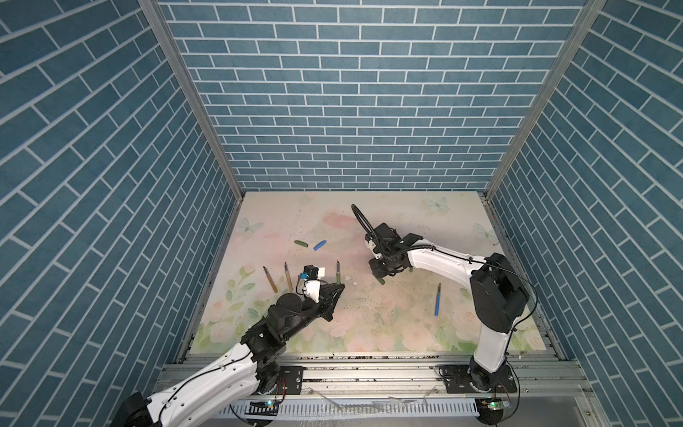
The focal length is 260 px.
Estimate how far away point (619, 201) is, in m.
0.656
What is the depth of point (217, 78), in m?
0.865
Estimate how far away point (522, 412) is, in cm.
70.2
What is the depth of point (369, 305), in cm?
89.7
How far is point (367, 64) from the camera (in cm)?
83.2
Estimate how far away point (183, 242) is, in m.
0.862
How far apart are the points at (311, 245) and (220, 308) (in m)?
0.383
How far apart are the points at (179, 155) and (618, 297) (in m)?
1.309
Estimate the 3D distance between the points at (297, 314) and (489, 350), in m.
0.447
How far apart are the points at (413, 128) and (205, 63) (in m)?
0.740
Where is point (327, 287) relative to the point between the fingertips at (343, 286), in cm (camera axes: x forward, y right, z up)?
-3.2, -4.3, 0.5
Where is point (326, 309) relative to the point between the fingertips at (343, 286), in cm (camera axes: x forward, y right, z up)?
-9.9, -3.9, -3.1
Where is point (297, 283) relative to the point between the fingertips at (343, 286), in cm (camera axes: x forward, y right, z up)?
-11.0, -10.8, 3.6
